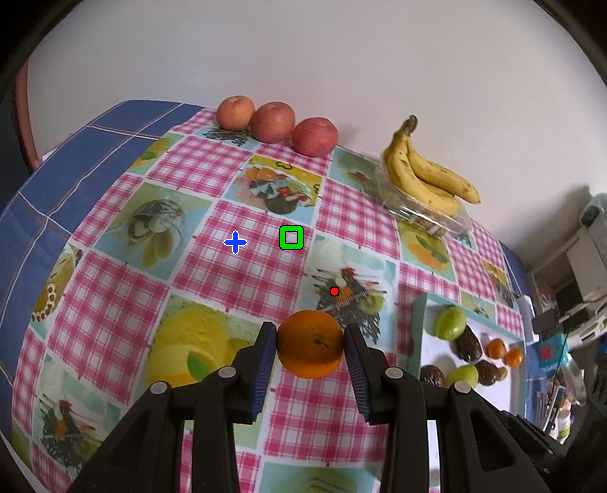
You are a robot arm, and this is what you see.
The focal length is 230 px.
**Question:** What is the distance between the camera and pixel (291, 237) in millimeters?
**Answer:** 268

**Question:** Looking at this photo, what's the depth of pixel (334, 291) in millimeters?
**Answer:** 251

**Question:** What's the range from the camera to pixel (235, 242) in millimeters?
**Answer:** 243

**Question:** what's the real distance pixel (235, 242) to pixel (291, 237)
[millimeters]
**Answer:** 65

